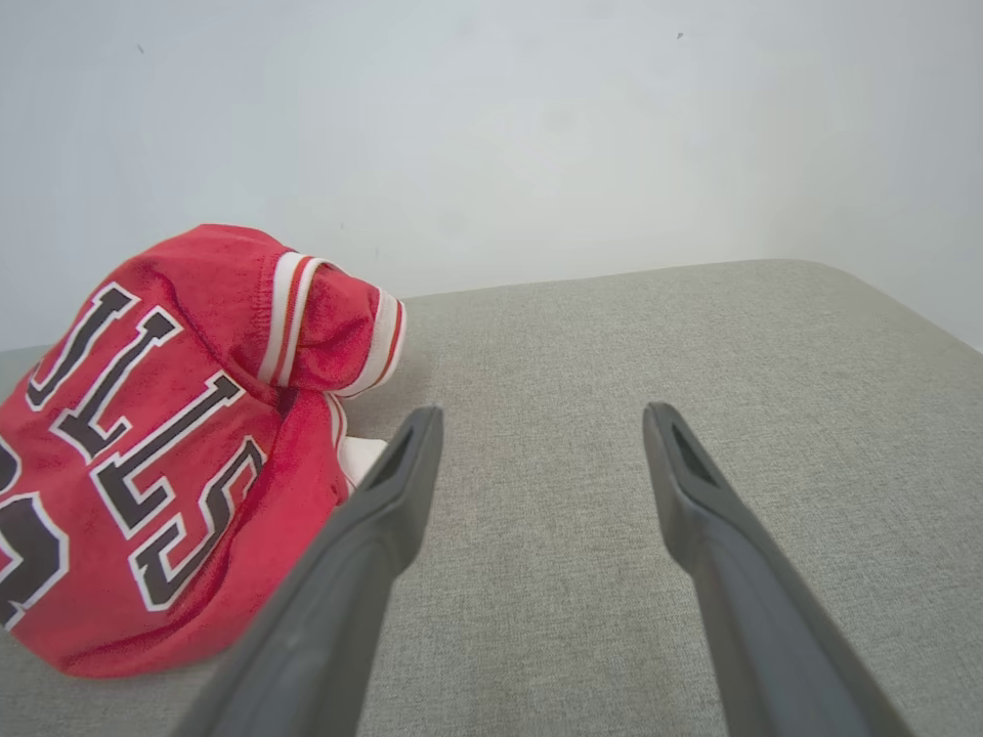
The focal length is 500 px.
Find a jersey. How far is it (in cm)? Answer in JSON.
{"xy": [161, 449], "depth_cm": 18.6}
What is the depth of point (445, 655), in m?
0.194
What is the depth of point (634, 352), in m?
0.350
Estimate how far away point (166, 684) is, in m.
0.191
